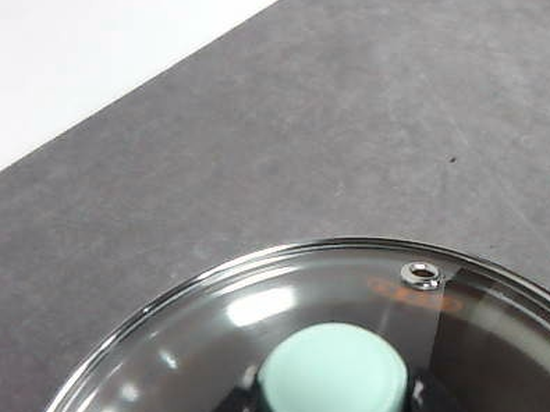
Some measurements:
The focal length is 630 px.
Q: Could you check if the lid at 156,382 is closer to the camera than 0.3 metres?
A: yes
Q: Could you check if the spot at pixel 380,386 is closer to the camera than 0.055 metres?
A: no
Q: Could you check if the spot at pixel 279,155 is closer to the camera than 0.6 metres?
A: yes
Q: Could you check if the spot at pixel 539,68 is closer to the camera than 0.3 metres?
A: no
